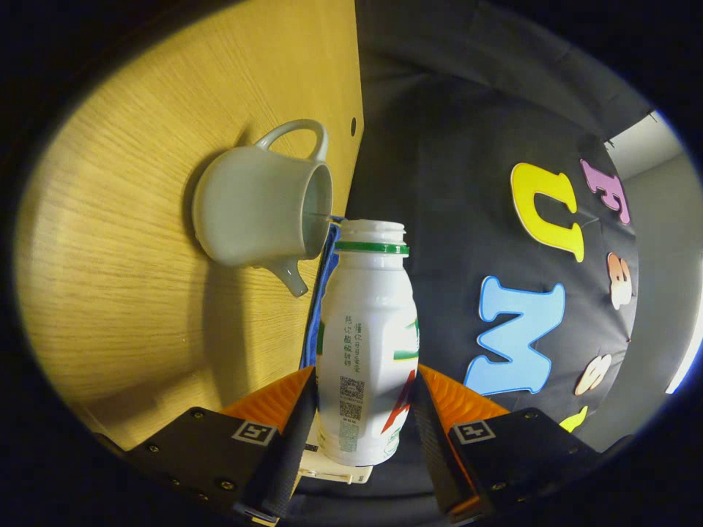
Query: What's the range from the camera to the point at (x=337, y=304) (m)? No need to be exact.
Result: About 0.10 m from the camera.
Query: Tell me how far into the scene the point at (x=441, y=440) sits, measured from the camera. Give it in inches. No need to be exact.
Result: Approximately 2 in.
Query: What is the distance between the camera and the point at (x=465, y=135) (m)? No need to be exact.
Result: The point at (x=465, y=135) sits about 0.57 m away.
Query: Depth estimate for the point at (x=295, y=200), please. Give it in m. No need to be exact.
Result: Close to 0.09 m.
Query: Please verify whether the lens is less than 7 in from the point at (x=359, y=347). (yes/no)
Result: yes
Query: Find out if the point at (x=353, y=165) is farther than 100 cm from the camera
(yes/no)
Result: no
